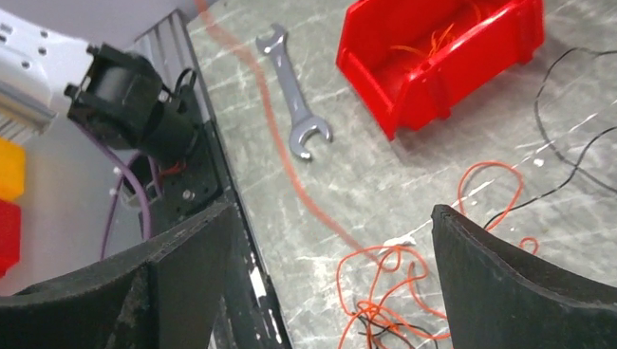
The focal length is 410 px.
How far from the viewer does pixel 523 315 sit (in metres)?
0.069

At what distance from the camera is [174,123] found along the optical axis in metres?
0.483

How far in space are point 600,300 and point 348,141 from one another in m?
0.363

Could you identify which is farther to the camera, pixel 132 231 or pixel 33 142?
pixel 33 142

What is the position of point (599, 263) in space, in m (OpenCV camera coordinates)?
(0.204, 0.063, 0.271)

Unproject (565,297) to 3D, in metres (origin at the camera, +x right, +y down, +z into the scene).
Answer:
(0.042, 0.020, 0.064)

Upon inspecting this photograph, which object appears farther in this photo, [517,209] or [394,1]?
[394,1]

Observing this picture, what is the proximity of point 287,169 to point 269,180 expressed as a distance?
2.4 centimetres

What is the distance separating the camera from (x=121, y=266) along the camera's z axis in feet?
0.303

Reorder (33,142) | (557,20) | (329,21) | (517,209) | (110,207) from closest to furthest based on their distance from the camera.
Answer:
(517,209) → (557,20) → (329,21) → (110,207) → (33,142)

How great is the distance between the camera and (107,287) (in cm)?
7.9

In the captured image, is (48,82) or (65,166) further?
(65,166)

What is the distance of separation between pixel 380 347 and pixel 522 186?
0.562 ft

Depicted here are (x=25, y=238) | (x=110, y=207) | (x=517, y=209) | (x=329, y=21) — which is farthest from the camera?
(x=25, y=238)

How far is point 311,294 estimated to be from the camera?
369 millimetres

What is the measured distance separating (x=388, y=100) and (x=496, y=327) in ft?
0.982

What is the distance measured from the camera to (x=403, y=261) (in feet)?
1.118

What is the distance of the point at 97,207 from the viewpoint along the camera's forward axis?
567 mm

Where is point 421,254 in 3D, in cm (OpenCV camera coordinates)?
(9.4, 6.6, 33.5)

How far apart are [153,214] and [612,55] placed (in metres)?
0.494

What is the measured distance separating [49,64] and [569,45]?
0.468 meters

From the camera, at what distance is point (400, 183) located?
0.372 meters

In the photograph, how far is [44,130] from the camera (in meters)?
0.733
